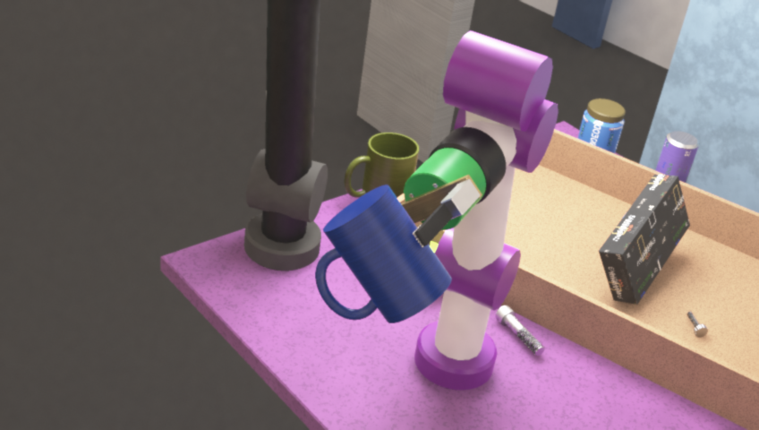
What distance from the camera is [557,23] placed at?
4.721 m

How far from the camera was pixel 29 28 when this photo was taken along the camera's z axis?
4.076 metres

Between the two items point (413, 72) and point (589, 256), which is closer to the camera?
point (589, 256)

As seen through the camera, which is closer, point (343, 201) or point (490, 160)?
point (490, 160)

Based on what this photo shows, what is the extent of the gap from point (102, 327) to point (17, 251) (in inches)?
16.44

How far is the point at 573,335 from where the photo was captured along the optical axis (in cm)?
140.4

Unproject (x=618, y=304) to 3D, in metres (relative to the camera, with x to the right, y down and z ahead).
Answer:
(0.347, 0.129, 1.488)

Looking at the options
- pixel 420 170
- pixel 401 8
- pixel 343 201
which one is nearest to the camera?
pixel 420 170

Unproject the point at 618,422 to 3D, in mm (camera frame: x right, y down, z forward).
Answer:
(300, 261, 1289)

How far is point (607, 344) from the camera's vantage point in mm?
1378

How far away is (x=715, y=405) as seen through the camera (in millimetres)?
1320

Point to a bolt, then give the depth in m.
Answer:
(699,328), 1.437 m

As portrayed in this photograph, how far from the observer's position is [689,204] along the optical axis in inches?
65.33

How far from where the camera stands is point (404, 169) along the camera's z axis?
1.555 m

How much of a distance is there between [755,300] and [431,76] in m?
2.019

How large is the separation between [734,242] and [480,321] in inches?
23.17

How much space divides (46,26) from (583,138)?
295.7 centimetres

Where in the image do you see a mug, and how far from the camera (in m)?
(384,165), 1.547 m

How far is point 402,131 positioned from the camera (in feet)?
11.921
